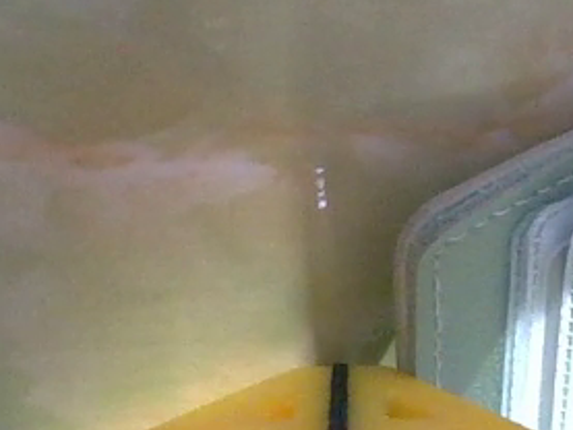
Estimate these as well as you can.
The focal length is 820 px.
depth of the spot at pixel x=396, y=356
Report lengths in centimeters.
9.6 cm, roughly.
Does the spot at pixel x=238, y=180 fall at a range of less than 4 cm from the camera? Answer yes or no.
No
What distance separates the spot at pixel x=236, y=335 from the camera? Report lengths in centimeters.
I'd say 8.8 cm.
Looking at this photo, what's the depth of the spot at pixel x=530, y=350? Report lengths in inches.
Looks like 3.9 in.
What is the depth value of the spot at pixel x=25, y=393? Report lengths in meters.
The camera is 0.081 m from the spot at pixel x=25, y=393.
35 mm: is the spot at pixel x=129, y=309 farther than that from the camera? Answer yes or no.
Yes
